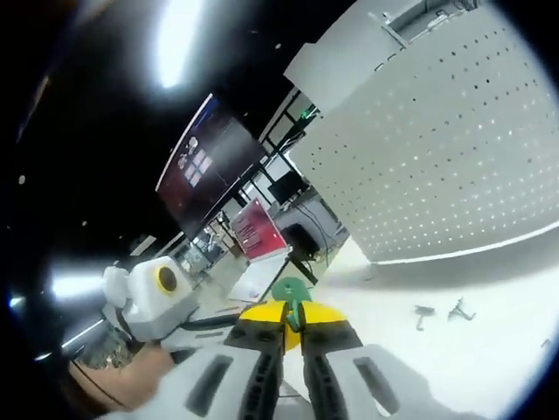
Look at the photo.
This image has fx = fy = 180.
What depth does the camera see the surface at <305, 252> at? Give it in mm. No need to be exact. Leave out the unit.
Answer: 2622
In terms of distance from the camera, does the surface at <264, 234> exceed the surface at <150, 290>?
Answer: Yep
Not the pixel distance, the real one: how far is the surface at <291, 370> from the surface at <150, 290>? Give it in mm. No need to be exact. Leave out the unit.
Answer: 384
Given the surface at <344, 59> and the surface at <291, 370>, return the one farther from the camera.
Answer: surface at <344, 59>
Does the surface at <335, 246> or the surface at <382, 297> sit farther from the camera?
Answer: surface at <335, 246>
